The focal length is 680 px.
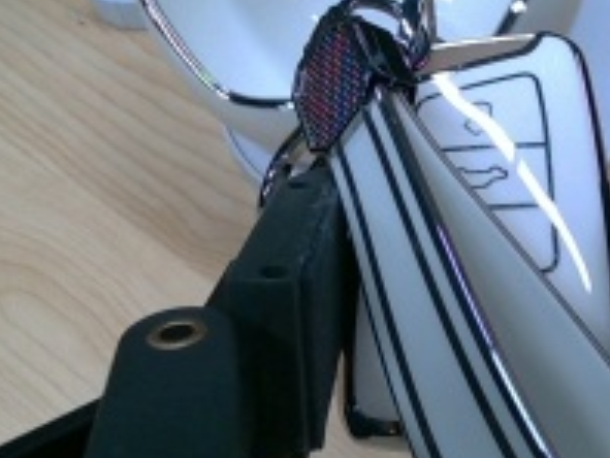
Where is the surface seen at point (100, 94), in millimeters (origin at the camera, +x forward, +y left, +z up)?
(301, 84, 57)

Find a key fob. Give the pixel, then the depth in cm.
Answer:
(500, 292), 7.7 cm

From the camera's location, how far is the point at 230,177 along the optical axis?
264 mm

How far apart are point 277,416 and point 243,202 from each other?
0.181 m

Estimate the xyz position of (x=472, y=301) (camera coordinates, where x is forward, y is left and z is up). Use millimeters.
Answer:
(74, -19, -8)

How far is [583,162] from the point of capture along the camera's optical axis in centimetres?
9.9

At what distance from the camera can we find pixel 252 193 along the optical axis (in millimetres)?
258

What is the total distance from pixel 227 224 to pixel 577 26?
15.5 cm

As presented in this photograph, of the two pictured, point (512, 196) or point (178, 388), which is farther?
point (512, 196)

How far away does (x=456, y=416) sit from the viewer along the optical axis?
71 mm

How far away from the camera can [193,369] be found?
6.8 centimetres

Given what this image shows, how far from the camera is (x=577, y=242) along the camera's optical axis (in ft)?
0.310

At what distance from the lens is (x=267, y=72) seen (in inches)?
9.69

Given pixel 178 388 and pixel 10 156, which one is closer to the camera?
pixel 178 388

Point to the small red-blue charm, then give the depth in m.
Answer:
(332, 85), 0.106 m

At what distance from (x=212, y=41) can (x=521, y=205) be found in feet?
0.544

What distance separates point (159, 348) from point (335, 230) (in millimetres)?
31

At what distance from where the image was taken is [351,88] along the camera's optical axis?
100mm

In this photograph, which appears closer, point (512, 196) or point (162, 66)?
point (512, 196)
